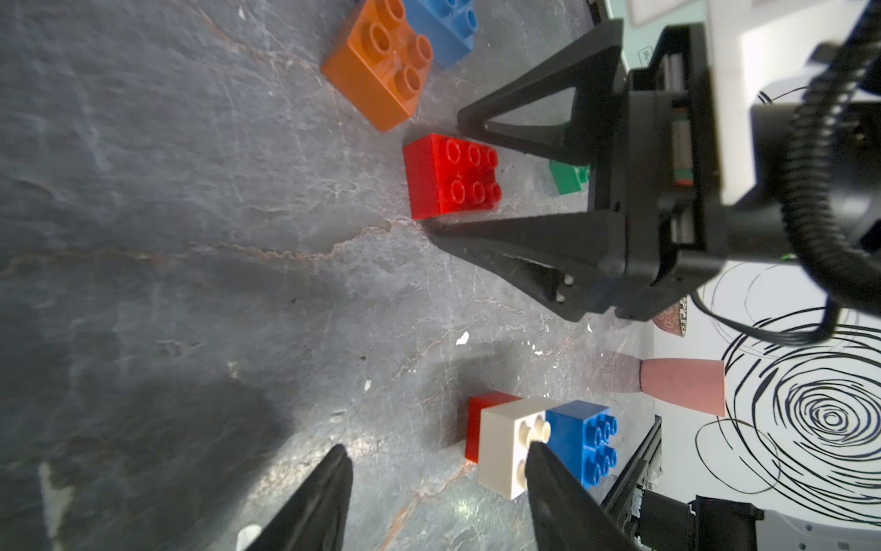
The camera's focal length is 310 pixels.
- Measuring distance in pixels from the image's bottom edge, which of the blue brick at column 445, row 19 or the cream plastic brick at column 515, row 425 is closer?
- The cream plastic brick
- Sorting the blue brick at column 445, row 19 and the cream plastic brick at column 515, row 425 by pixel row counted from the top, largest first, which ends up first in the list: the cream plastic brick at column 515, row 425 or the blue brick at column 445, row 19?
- The cream plastic brick
